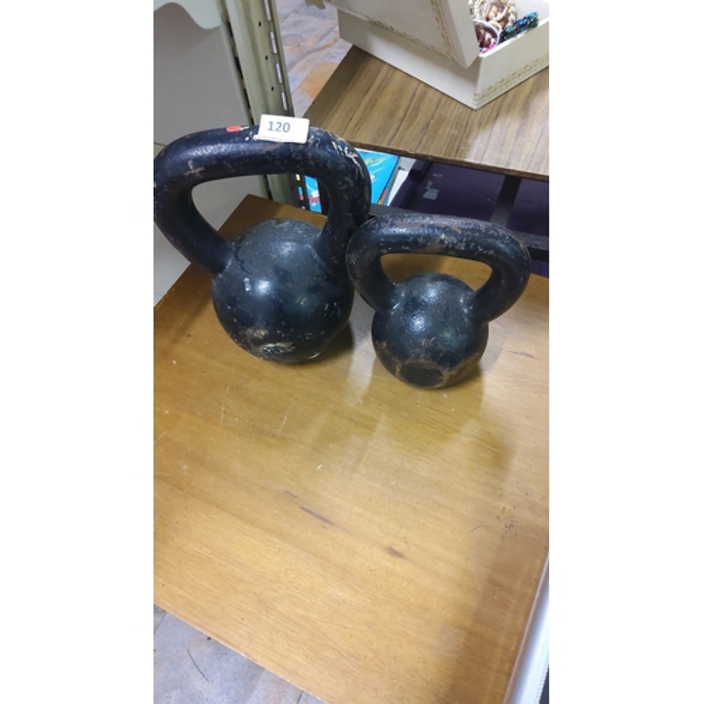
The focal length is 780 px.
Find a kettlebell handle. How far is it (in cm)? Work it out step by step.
Position in the image: (255, 161)
Edges: (154, 192), (368, 180)
Size in pixels = √((368 - 154)² + (192 - 180)²) = 214 px
Actual size ≈ 19.1 cm
Distance = focal length × actual size / size in pixels = 780 × 19.1 / 214 = 69.6 cm
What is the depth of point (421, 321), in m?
0.766
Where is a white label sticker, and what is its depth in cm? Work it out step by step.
Position in the image: (283, 128)
Edges: (259, 128), (307, 130)
Size in pixels = √((307 - 259)² + (130 - 128)²) = 48 px
Actual size ≈ 4.2 cm
Distance = focal length × actual size / size in pixels = 780 × 4.2 / 48 = 68.2 cm
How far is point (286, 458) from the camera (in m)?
0.835
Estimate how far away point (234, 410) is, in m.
0.874
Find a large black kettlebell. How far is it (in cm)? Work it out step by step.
Position in the image: (272, 254)
Edges: (213, 130), (320, 349)
Size in pixels = √((320 - 213)² + (349 - 130)²) = 244 px
Actual size ≈ 24.3 cm
Distance = focal length × actual size / size in pixels = 780 × 24.3 / 244 = 77.7 cm
